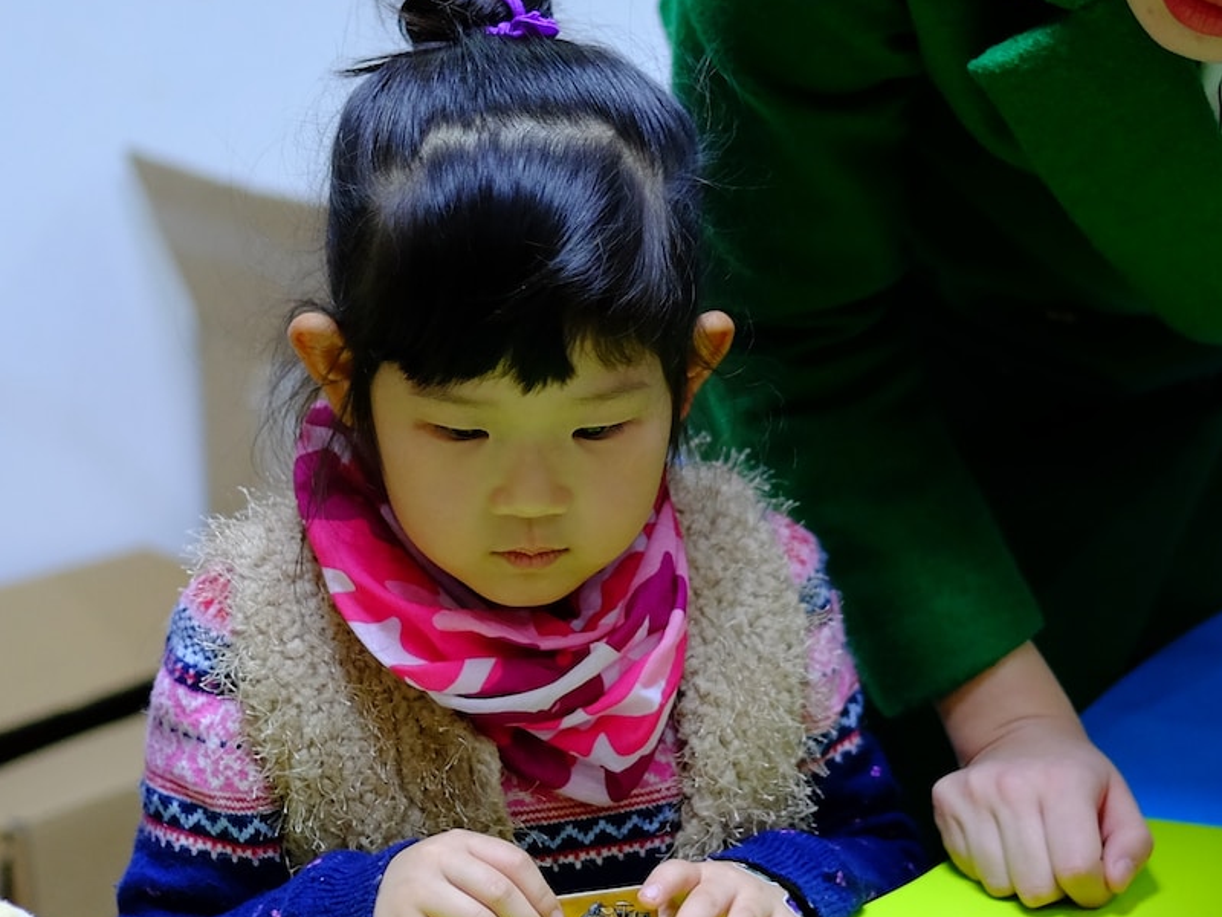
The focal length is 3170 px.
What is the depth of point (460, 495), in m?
1.297
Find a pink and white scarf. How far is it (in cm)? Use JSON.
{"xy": [507, 653], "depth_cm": 133.7}
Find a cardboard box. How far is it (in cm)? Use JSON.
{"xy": [0, 738], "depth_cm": 212.2}
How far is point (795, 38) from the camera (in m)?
1.350
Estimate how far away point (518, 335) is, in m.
1.280
